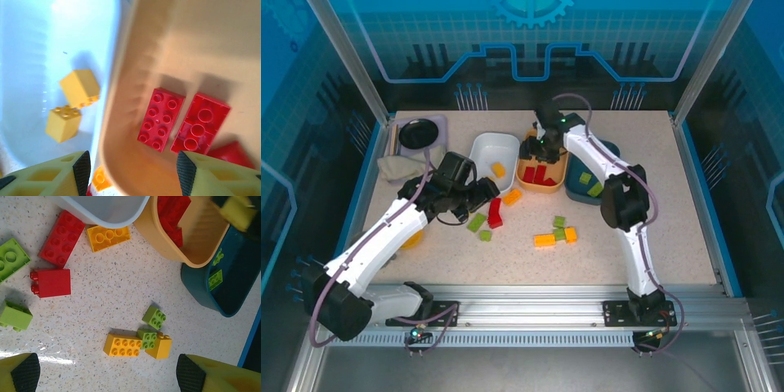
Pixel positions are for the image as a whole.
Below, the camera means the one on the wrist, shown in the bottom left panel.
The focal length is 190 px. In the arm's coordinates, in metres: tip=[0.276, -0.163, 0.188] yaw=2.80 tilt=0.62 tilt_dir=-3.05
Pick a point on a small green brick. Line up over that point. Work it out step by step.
Small green brick: pixel (14, 315)
Going straight down, the gripper lands at: (32, 294)
Gap right in the image ≈ -0.025 m
Gap up in the image ≈ -0.015 m
Image right, in the arm's axes = (cos(yaw), sin(yaw)) = (cos(2.80), sin(2.80)) = (-0.942, 0.335)
Image up, in the arm's axes = (-sin(yaw), cos(yaw)) = (-0.335, -0.942)
Move = gap right × image right + gap up × image up = -0.025 × (-0.942, 0.335) + (-0.015) × (-0.335, -0.942) = (0.029, 0.006) m
Target = tip + move = (0.276, -0.163) + (0.029, 0.006) = (0.305, -0.157) m
Length of the move = √(0.029² + 0.006²) = 0.030 m
Already lined up (within 0.02 m)? 0.030 ≥ 0.02, so no
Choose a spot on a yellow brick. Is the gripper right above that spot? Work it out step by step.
Yellow brick: pixel (108, 237)
Going straight down, the gripper lands at: (32, 294)
Gap right in the image ≈ 0.101 m
Gap up in the image ≈ 0.072 m
Image right, in the arm's axes = (cos(yaw), sin(yaw)) = (cos(2.80), sin(2.80)) = (-0.942, 0.335)
Image up, in the arm's axes = (-sin(yaw), cos(yaw)) = (-0.335, -0.942)
Move = gap right × image right + gap up × image up = 0.101 × (-0.942, 0.335) + 0.072 × (-0.335, -0.942) = (-0.119, -0.034) m
Target = tip + move = (0.276, -0.163) + (-0.119, -0.034) = (0.157, -0.197) m
Length of the move = √((-0.119)² + (-0.034)²) = 0.124 m
Lined up (within 0.02 m)? 0.124 ≥ 0.02, so no
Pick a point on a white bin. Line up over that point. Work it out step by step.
White bin: pixel (111, 202)
Going straight down, the gripper lands at: (32, 294)
Gap right in the image ≈ 0.115 m
Gap up in the image ≈ 0.121 m
Image right, in the arm's axes = (cos(yaw), sin(yaw)) = (cos(2.80), sin(2.80)) = (-0.942, 0.335)
Image up, in the arm's axes = (-sin(yaw), cos(yaw)) = (-0.335, -0.942)
Move = gap right × image right + gap up × image up = 0.115 × (-0.942, 0.335) + 0.121 × (-0.335, -0.942) = (-0.149, -0.075) m
Target = tip + move = (0.276, -0.163) + (-0.149, -0.075) = (0.127, -0.238) m
Length of the move = √((-0.149)² + (-0.075)²) = 0.167 m
Already lined up (within 0.02 m)? 0.167 ≥ 0.02, so no
